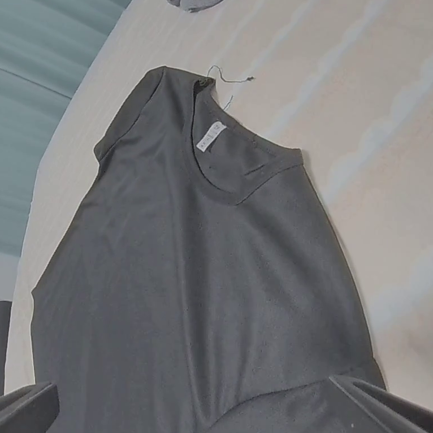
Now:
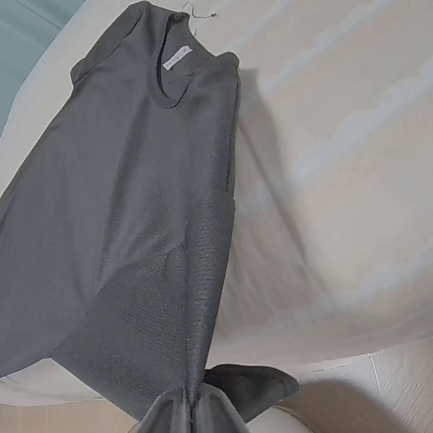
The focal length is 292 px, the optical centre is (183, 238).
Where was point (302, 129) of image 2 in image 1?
[409, 228]
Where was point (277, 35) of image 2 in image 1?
[339, 101]
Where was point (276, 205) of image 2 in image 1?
[396, 325]
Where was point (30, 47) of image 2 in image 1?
[42, 120]
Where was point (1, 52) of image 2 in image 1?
[15, 129]
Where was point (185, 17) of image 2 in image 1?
[209, 83]
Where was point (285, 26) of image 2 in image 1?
[346, 89]
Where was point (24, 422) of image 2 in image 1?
out of view
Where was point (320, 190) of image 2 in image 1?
out of view
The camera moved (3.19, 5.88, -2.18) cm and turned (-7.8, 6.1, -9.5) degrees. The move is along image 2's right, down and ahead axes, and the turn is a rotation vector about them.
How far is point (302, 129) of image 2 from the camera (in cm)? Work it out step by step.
In image 1: (409, 228)
Lens distortion: too large to triangulate
Depth by eye ≈ 15.9 cm
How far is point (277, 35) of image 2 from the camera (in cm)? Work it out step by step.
In image 1: (339, 101)
Lens distortion: too large to triangulate
Depth by eye ≈ 19.6 cm
